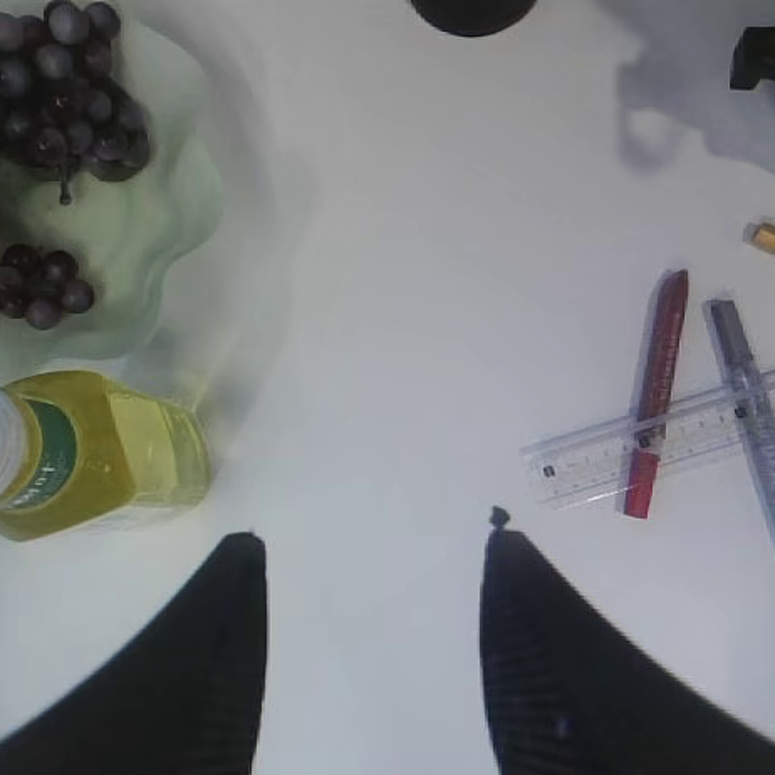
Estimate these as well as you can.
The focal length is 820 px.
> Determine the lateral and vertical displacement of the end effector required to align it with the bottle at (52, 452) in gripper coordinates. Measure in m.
The gripper should go 0.108 m to the left and 0.053 m down.
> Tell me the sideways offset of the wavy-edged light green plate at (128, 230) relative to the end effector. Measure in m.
Estimate: 0.135 m to the left.
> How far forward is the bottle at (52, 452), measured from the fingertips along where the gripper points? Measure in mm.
About 154 mm.
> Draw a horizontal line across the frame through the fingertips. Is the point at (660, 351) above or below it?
The point at (660, 351) appears above the fingertips in the frame.
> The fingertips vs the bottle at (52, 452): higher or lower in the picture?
The fingertips are lower in the picture.
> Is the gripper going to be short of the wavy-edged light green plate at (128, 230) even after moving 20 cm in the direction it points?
yes
